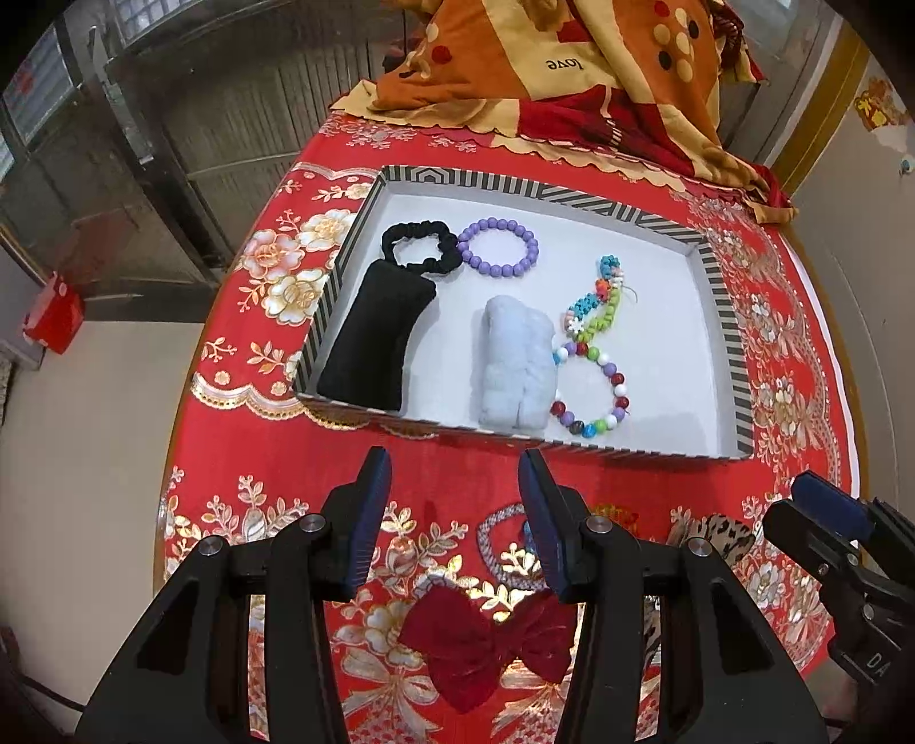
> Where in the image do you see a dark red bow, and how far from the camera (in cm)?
(486, 641), 16 centimetres
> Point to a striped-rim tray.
(723, 320)
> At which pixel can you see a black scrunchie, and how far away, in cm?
(420, 247), 29 centimetres
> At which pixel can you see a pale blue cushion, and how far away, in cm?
(517, 360), 21 centimetres
